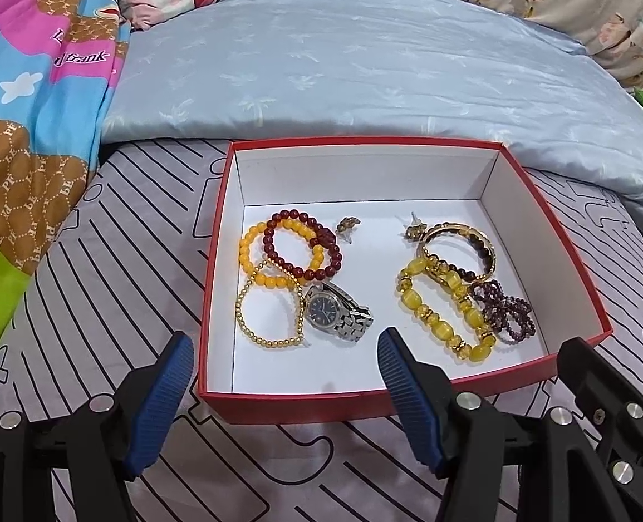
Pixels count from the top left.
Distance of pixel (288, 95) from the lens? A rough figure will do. Approximately 13in
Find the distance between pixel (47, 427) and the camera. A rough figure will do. Approximately 2in
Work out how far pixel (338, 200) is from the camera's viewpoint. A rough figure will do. Approximately 11in
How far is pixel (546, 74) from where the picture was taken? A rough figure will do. Approximately 20in
